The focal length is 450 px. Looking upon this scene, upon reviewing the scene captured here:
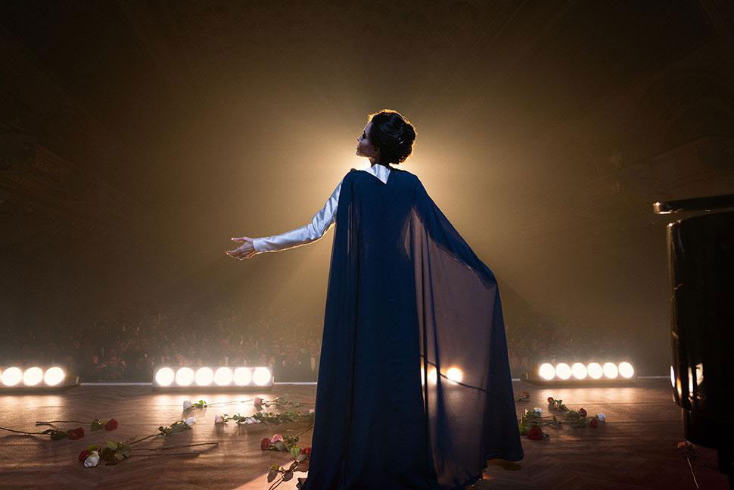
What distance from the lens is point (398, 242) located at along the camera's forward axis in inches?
84.3

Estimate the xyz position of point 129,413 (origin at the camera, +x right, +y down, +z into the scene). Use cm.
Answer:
(-206, 146, 387)

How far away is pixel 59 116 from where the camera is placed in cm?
544

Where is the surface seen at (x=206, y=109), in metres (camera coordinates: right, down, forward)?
(-2.22, -1.87, 6.18)

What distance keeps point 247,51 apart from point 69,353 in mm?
4818

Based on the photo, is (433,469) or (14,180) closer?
(433,469)

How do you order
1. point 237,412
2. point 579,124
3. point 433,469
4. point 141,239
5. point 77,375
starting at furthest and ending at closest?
point 141,239 → point 579,124 → point 77,375 → point 237,412 → point 433,469

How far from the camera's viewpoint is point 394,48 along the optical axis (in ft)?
16.2

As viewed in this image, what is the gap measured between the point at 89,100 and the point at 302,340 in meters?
4.46

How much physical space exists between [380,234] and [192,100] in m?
4.86

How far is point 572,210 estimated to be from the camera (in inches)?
336

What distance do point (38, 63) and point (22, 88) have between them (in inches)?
14.3

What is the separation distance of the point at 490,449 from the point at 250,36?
455 cm

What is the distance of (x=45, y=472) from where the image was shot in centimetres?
226

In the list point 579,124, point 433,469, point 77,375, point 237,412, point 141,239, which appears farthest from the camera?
point 141,239

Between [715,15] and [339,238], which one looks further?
[715,15]

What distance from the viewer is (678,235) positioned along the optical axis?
161cm

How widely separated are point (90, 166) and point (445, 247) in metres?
6.44

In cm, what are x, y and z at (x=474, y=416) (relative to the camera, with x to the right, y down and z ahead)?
(51, 81, 212)

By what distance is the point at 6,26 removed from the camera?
4.04m

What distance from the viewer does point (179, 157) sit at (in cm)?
749

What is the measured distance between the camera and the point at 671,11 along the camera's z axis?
420cm

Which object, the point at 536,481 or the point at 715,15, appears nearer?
the point at 536,481
